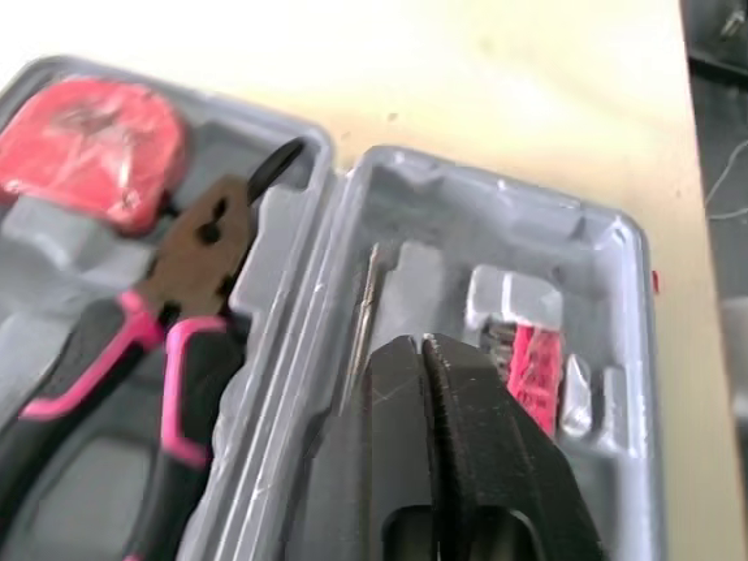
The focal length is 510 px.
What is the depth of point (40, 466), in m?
0.134
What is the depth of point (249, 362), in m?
0.152
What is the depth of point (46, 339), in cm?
14.6
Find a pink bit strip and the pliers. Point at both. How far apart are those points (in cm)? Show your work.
Pink bit strip: at (139, 328), depth ~ 14.9 cm
Pliers: at (173, 309), depth ~ 15.7 cm
Gap in the image plane ~ 0.9 cm
Depth gap = 15.7 - 14.9 = 0.8 cm
Distance = sqrt(gap in the image plane**2 + depth gap**2) = sqrt(0.9**2 + 0.8**2) = 1.2 cm
